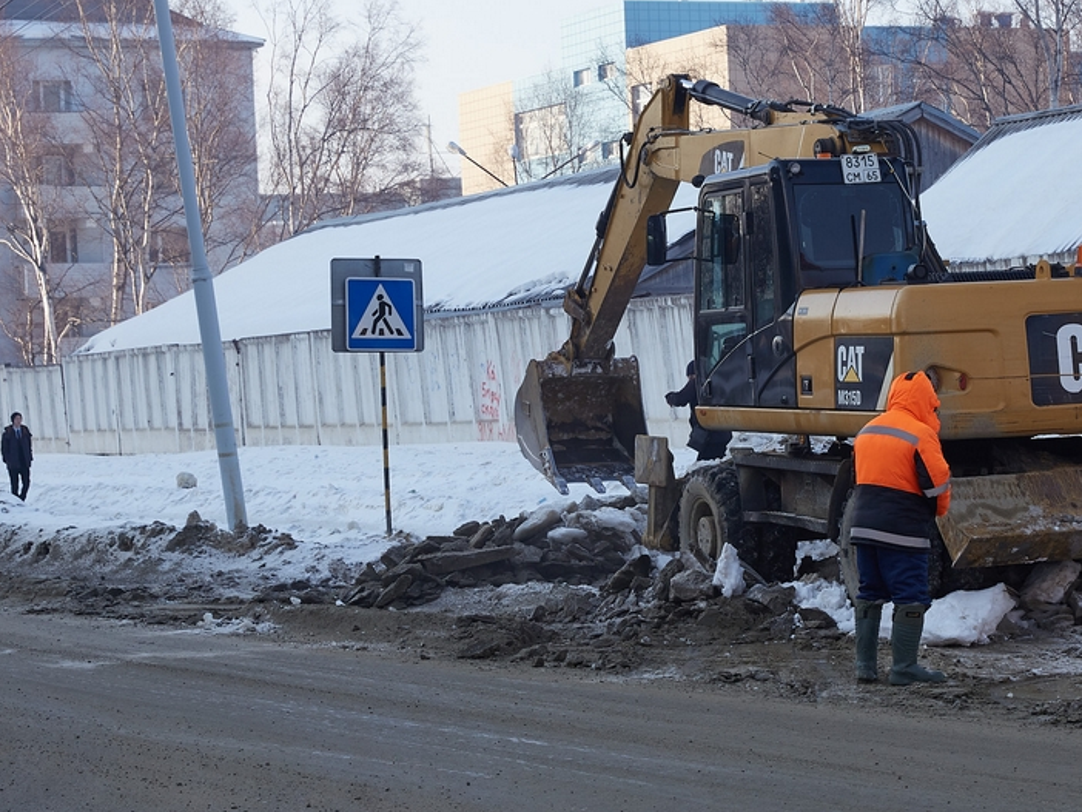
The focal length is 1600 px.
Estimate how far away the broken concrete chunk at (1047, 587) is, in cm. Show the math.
Opposite edges: (1064, 560), (1033, 608)
Real size ≈ 36.0 cm
Size in pixels = √((1064 − 1033)² + (608 − 560)²) = 57 px
Distance from the camera = focal length × real size ÷ size in pixels = 1600 × 36.0 ÷ 57 = 1010.5 cm
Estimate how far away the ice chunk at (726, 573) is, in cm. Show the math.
Opposite edges: (725, 542), (733, 597)
Real size ≈ 38.9 cm
Size in pixels = √((733 − 725)² + (597 − 542)²) = 56 px
Distance from the camera = focal length × real size ÷ size in pixels = 1600 × 38.9 ÷ 56 = 1111.4 cm
